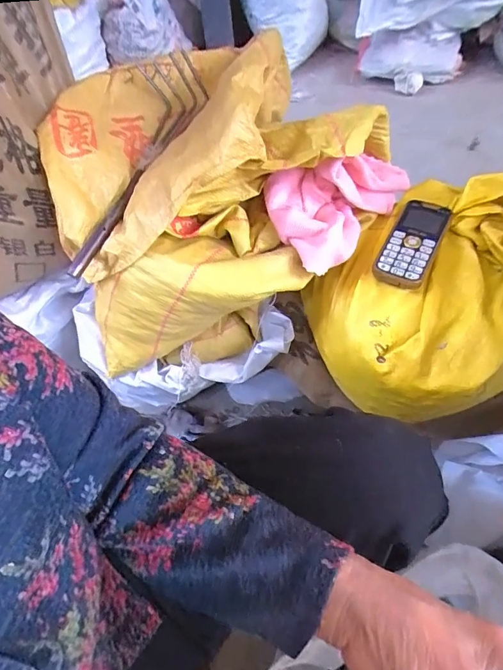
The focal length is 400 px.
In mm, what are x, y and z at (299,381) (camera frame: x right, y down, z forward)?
(70, 70, 594)

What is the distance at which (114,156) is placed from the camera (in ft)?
1.671

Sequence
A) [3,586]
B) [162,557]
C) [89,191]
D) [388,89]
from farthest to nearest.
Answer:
[388,89] > [89,191] > [162,557] > [3,586]

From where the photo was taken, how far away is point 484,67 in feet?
5.893

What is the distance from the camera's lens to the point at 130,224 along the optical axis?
0.455m

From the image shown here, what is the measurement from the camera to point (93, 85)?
528 mm

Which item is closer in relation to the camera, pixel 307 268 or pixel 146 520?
pixel 146 520

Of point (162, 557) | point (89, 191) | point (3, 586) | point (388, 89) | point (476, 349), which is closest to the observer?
point (3, 586)

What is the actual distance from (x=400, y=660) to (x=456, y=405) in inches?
12.24

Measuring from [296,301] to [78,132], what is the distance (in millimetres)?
344

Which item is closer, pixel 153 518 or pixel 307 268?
pixel 153 518

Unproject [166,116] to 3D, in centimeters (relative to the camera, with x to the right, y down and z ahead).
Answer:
(-11.6, -29.7, 54.5)

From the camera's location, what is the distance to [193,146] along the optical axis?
1.403 feet

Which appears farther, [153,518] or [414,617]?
[153,518]

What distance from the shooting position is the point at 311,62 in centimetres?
145.8

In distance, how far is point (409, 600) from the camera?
0.223 metres

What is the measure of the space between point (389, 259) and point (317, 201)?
11.7 cm

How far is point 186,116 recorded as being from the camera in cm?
54.9

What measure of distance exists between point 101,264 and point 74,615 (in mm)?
372

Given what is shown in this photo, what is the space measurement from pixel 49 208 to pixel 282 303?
33.6 cm

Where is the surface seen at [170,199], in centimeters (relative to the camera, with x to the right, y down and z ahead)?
(-8.6, -14.5, 42.8)

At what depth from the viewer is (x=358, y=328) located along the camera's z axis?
472mm

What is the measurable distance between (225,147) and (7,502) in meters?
0.357
